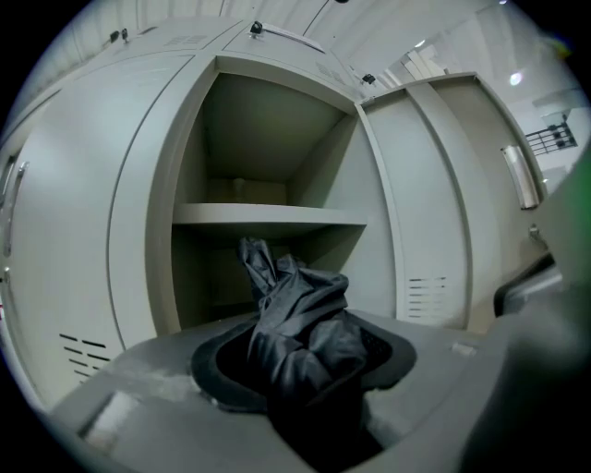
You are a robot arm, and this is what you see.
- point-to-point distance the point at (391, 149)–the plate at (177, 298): can't see any plate
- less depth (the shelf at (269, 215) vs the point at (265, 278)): the point at (265, 278)
